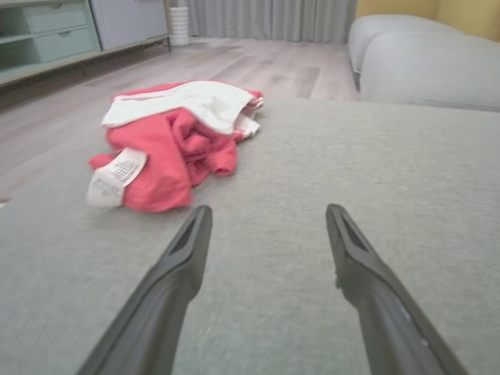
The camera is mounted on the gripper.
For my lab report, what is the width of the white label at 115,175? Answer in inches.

about 1.0in

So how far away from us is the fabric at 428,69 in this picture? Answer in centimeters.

about 70.8cm

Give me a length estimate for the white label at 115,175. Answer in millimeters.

about 50mm

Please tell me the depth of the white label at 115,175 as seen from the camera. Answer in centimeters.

about 21.4cm

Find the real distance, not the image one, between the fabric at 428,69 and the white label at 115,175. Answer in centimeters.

about 76.9cm

